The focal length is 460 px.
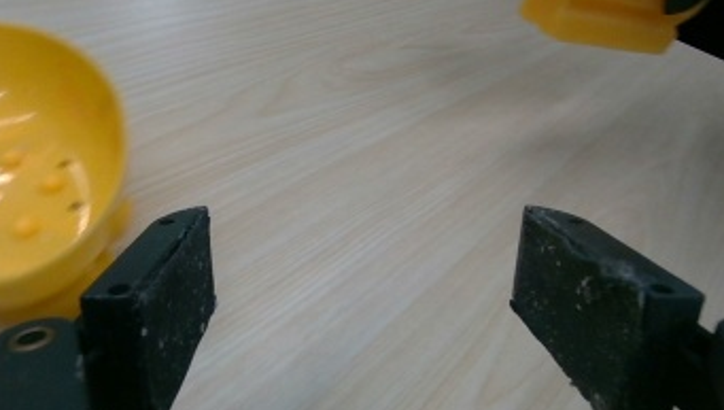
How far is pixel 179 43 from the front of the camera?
0.954 ft

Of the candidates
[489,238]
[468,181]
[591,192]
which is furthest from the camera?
[591,192]

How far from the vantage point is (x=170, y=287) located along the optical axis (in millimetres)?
75

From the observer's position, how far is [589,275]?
79mm

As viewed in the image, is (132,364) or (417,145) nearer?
(132,364)

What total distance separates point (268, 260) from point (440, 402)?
0.277 feet

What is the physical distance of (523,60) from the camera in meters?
0.408

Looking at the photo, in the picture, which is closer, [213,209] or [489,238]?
[213,209]

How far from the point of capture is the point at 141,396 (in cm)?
6.6

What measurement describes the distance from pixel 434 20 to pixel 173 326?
409 mm

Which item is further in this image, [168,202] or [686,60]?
[686,60]

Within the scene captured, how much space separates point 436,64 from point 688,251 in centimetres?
20.4

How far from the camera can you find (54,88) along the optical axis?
0.547 ft

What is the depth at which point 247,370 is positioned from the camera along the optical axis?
154 mm

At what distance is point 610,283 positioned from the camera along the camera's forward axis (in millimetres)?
75

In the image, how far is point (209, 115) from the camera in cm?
24.5

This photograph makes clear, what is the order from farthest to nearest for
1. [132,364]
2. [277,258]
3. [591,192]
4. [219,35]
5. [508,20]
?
[508,20]
[219,35]
[591,192]
[277,258]
[132,364]

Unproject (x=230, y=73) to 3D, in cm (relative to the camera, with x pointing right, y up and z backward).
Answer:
(-8.2, 8.2, -28.0)

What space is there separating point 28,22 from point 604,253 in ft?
1.085

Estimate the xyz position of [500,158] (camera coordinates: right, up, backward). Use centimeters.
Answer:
(8.3, 2.8, -28.7)

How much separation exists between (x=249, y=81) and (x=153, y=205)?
116 millimetres

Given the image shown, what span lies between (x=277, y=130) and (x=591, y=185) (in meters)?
0.192

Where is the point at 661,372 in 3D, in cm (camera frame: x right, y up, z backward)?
(4.4, -2.5, -7.1)
